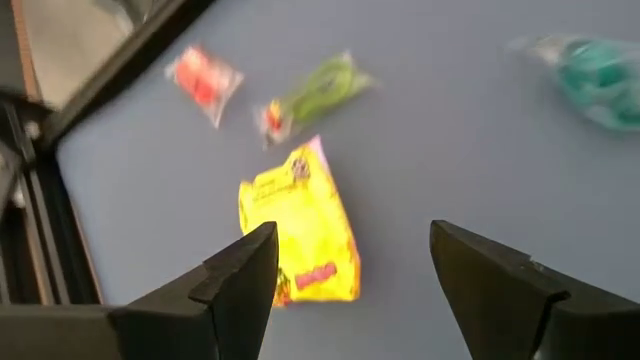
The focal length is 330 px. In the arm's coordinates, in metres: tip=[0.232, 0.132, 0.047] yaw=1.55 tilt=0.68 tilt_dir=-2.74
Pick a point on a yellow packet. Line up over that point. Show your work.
Yellow packet: at (299, 237)
Where the gripper would land: (379, 249)
Error right in the image ≈ -0.034 m
Error up in the image ≈ 0.005 m
Image right, in the arm's axes = (cos(yaw), sin(yaw)) = (cos(1.55), sin(1.55)) = (0.021, 1.000)
Image up, in the arm's axes = (-sin(yaw), cos(yaw)) = (-1.000, 0.021)
Move = error right · image right + error up · image up = -0.034 · (0.021, 1.000) + 0.005 · (-1.000, 0.021) = (-0.006, -0.034) m
New position = tip + move = (0.232, 0.132) + (-0.006, -0.034) = (0.226, 0.098) m
Distance to move = √((-0.006)² + (-0.034)²) = 0.035 m
Lined up before moving (within 0.02 m)? 0.035 ≥ 0.02, so no
